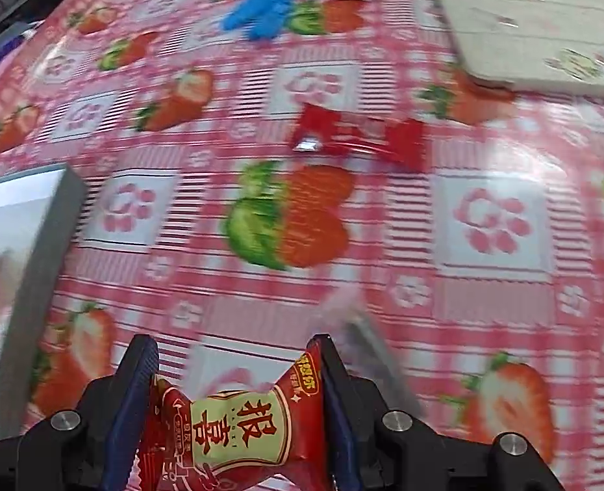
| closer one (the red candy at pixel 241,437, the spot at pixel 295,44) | The red candy at pixel 241,437. |
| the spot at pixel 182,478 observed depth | 0.083 m. |
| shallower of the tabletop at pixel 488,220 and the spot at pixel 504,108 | The tabletop at pixel 488,220. |
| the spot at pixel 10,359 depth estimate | 0.204 m. |
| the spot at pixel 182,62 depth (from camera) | 0.370 m. |
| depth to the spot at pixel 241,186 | 0.267 m. |
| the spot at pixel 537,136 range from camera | 0.241 m. |
